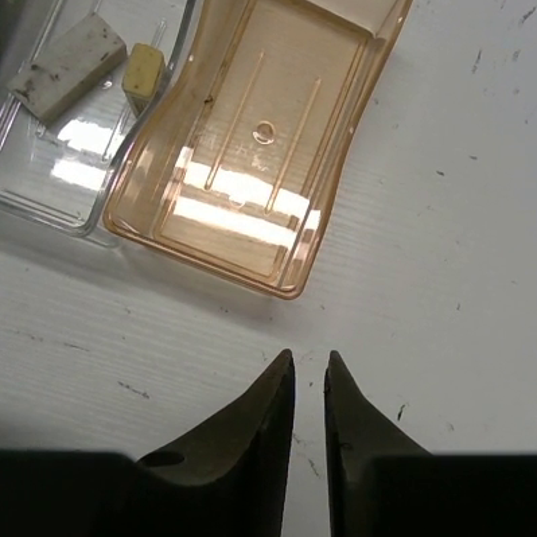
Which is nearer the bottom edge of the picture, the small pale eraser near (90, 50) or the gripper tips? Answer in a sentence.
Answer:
The gripper tips are closer to the bottom edge than the small pale eraser near (90, 50).
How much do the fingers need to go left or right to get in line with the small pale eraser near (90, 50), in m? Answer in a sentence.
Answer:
The left-right offset of the small pale eraser near (90, 50) with respect to the end effector is 0.109 meters left.
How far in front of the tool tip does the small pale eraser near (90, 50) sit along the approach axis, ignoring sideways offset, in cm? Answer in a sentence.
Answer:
Along where the gripper points, the separation between its tips and the small pale eraser near (90, 50) is 16.7 centimeters.
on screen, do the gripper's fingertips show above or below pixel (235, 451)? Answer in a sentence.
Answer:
The gripper's fingertips appear above pixel (235, 451) in the photo.
